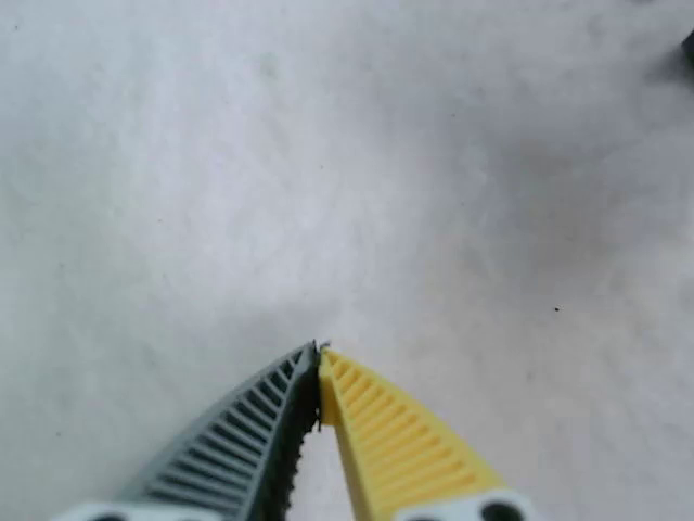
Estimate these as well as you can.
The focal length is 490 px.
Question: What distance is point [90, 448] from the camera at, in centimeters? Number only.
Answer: 13.9

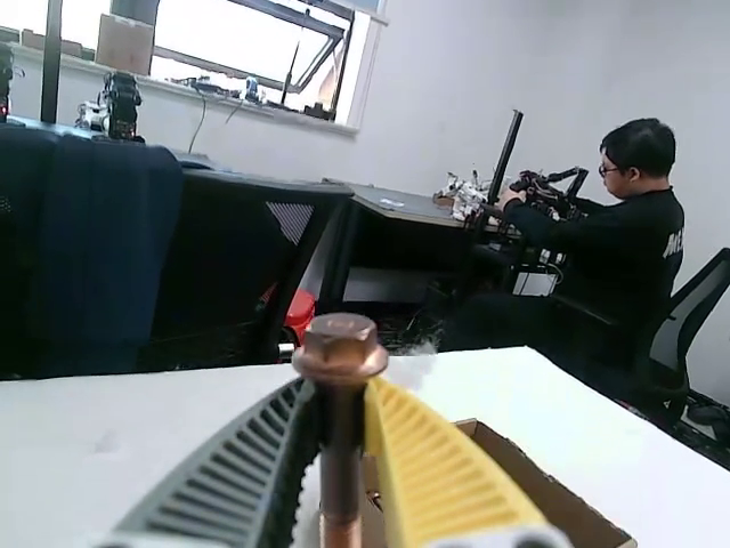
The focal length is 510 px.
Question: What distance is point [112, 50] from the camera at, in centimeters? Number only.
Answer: 176.4

